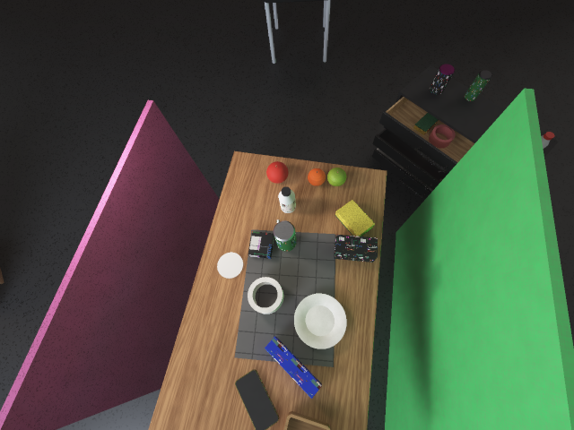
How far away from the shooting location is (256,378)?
0.817 m

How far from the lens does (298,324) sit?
85.5 centimetres

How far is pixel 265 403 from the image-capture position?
2.599ft

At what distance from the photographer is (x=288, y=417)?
2.479 ft

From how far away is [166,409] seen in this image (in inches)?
31.87

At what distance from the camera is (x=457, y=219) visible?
2.900 feet

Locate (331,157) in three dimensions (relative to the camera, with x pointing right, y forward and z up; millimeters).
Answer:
(282, 1820, 367)

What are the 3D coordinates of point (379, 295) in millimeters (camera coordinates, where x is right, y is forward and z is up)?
(481, 1487, -416)

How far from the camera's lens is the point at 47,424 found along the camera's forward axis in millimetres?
738

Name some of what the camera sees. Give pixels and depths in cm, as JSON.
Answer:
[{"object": "phone", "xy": [256, 400], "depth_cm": 79.6}, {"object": "box", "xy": [261, 245], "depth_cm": 94.2}, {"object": "plate", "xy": [320, 321], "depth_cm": 86.4}]

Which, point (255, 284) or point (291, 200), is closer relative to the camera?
point (255, 284)

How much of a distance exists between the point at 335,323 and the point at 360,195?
17.37 inches

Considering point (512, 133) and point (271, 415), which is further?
point (271, 415)

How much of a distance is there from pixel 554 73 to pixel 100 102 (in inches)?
126.66

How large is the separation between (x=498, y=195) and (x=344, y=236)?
0.401 meters

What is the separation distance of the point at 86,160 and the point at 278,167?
163.7 cm

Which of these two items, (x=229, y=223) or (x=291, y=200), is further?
(x=229, y=223)

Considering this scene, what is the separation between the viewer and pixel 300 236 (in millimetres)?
974
